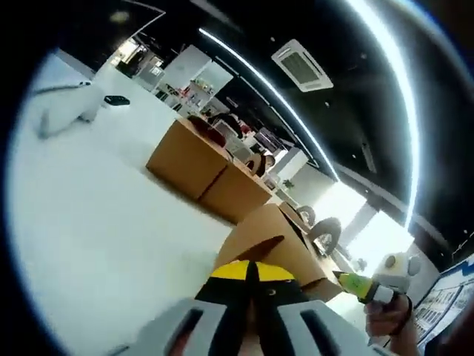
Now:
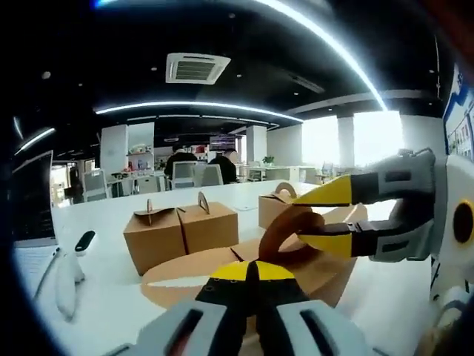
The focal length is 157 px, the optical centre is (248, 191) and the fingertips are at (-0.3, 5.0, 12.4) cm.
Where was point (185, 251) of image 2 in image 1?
[203, 191]
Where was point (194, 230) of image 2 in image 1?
[231, 176]
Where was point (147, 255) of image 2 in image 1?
[172, 160]
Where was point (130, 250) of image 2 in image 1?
[163, 141]
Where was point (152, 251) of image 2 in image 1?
[181, 161]
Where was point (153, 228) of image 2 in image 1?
[205, 142]
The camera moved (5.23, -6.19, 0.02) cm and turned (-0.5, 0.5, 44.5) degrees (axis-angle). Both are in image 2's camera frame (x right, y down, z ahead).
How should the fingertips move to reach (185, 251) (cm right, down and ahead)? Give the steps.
In image 1: (203, 191)
Lens distortion: too large to triangulate
Estimated depth ≈ 23.1 cm
Right of the camera ≈ -10.5 cm
Down from the camera ≈ 9.8 cm
From the fingertips = (right, down, depth) - fingertips = (-10.5, 9.8, 23.1) - (-0.3, 5.0, 12.4) = (-10.2, 4.8, 10.7) cm
Would closing now pinch that exact spot? no
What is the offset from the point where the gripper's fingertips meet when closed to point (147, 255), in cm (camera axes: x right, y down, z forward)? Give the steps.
In image 1: (172, 160)
Lens distortion: too large to triangulate
Estimated depth ≈ 19.5 cm
Right of the camera ≈ -16.0 cm
Down from the camera ≈ 10.1 cm
From the fingertips = (right, down, depth) - fingertips = (-16.0, 10.1, 19.5) - (-0.3, 5.0, 12.4) = (-15.7, 5.1, 7.1) cm
Would closing now pinch that exact spot? no
